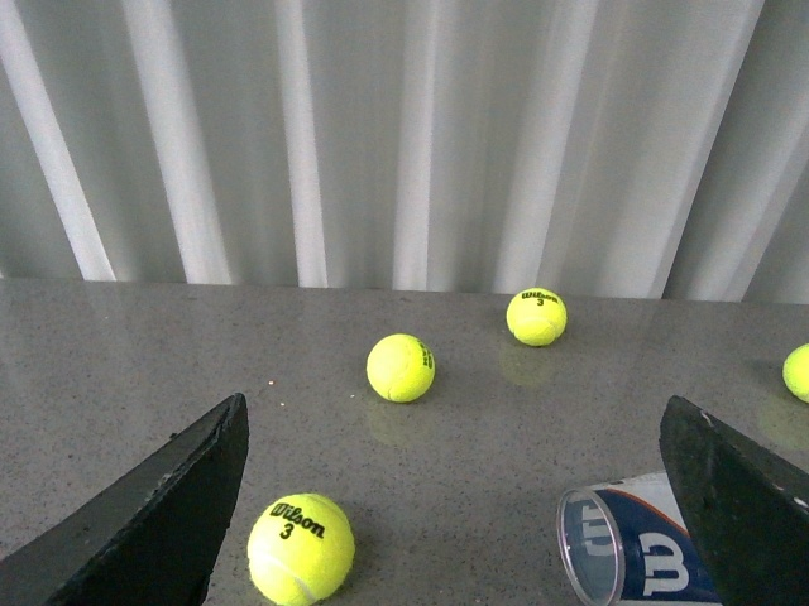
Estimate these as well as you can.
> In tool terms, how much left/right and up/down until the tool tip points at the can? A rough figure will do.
11 cm right; 18 cm down
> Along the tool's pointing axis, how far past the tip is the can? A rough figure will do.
Approx. 10 cm
